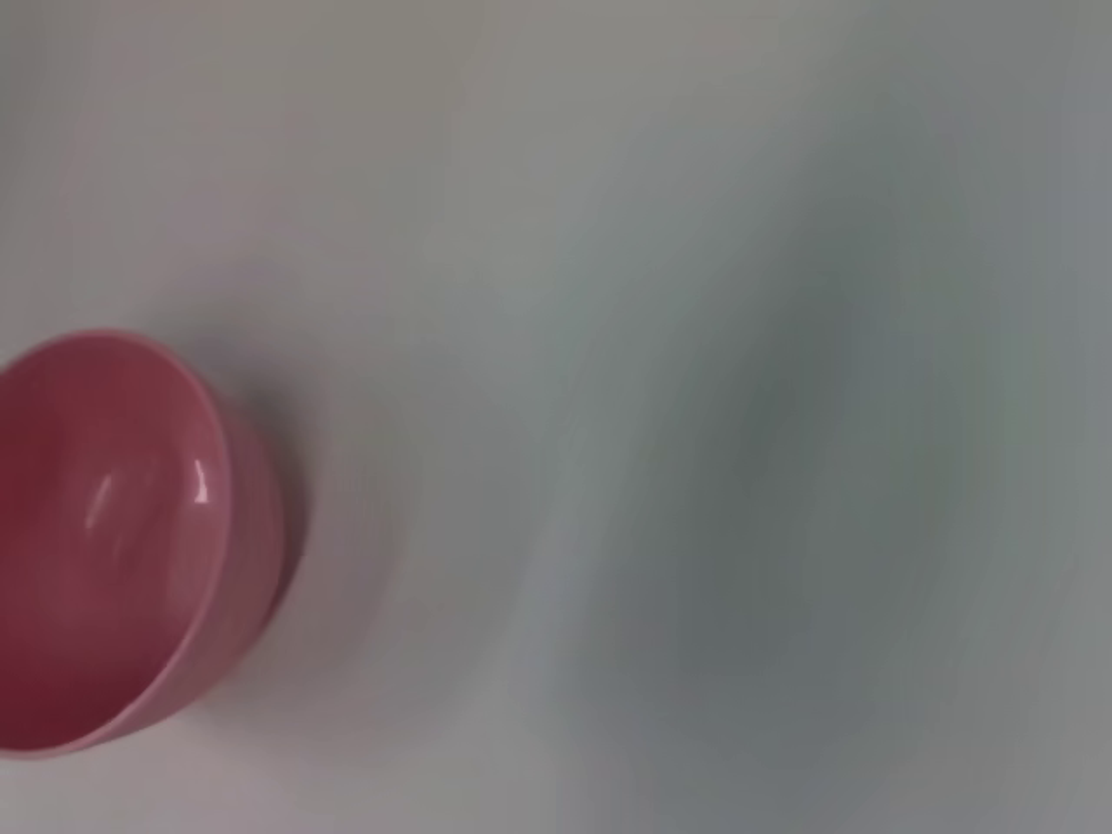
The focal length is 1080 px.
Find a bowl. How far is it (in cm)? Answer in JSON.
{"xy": [113, 541], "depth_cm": 41.8}
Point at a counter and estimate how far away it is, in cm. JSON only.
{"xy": [730, 436], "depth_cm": 38.9}
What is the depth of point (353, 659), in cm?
41.0
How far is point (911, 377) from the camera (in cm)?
37.5
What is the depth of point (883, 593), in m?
0.367
